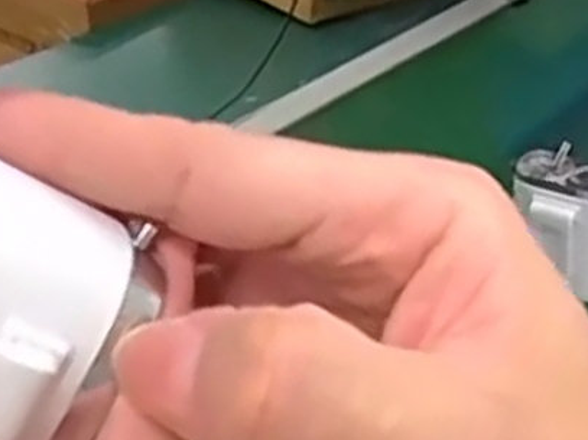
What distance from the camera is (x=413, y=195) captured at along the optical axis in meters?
0.177

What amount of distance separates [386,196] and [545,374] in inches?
1.45

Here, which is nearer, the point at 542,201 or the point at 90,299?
the point at 90,299

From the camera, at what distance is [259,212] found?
17.6 centimetres

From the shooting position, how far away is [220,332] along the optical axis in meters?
0.161

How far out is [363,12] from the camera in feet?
3.889

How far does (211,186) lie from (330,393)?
43mm

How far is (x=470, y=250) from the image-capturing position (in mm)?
174

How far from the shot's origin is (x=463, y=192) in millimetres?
179

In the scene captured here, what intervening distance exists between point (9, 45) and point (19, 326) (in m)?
1.224

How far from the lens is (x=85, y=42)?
1157 millimetres

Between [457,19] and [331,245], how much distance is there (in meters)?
1.086

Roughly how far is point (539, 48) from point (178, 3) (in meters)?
0.442

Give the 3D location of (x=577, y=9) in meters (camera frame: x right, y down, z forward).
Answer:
(0.352, -0.262, 1.338)

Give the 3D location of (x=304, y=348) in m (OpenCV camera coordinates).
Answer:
(0.001, 0.017, 0.149)

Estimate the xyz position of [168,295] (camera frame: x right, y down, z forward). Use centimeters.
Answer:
(-2.1, 1.2, 18.2)

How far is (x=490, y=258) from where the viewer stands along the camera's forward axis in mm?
174

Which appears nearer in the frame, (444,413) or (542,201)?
(444,413)

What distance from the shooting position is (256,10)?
1184 millimetres
